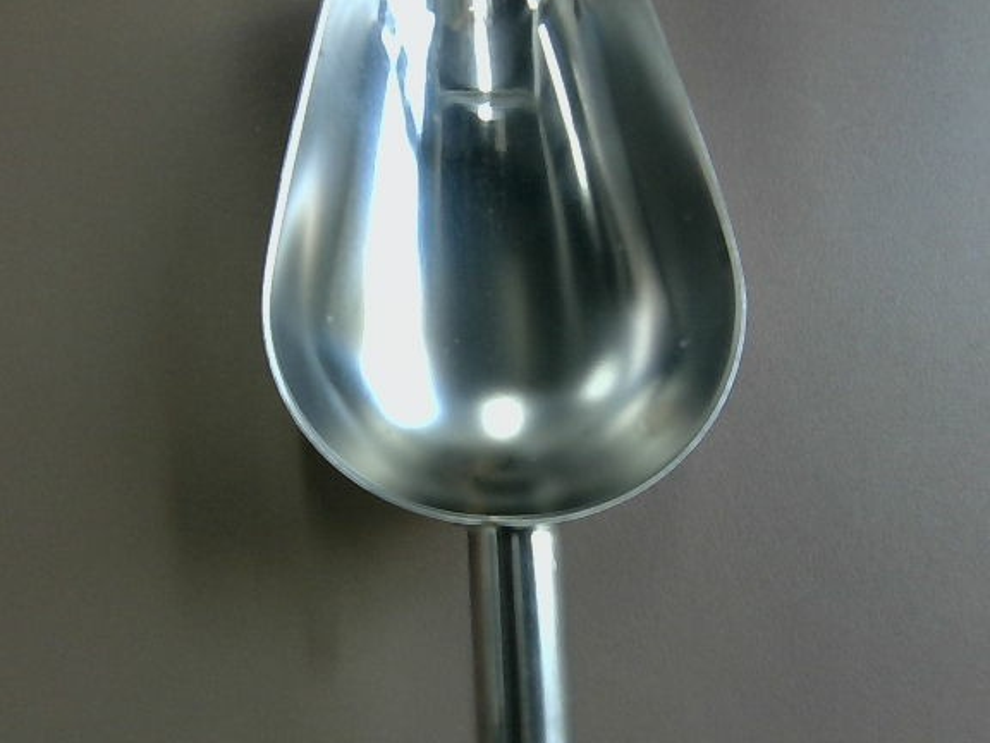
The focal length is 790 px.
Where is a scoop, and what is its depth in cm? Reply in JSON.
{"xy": [506, 293], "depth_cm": 18.3}
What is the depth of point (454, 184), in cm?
18.8
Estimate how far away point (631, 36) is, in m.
0.19
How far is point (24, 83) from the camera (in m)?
0.21
